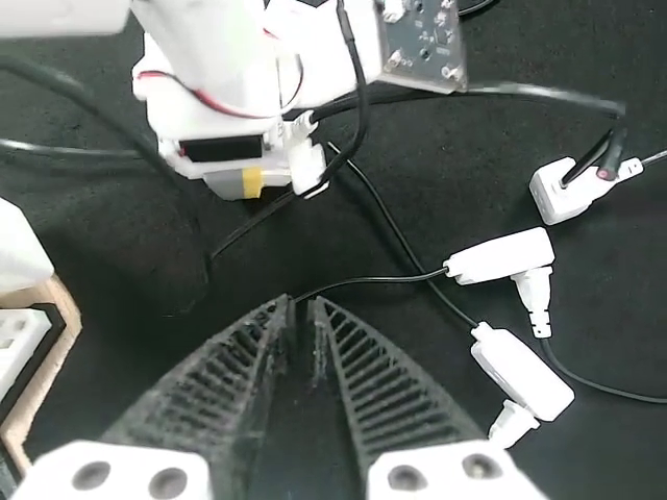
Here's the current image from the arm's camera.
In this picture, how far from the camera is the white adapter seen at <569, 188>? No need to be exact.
About 27 cm

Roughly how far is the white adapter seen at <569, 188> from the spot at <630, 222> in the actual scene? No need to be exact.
About 6 cm

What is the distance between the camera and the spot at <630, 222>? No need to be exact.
About 30 cm

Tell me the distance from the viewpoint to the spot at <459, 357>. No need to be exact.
About 27 cm

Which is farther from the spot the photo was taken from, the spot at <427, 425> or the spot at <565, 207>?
The spot at <565, 207>

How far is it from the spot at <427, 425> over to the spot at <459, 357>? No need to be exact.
About 19 cm

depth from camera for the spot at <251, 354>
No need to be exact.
About 11 cm

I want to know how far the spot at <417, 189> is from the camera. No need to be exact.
About 29 cm

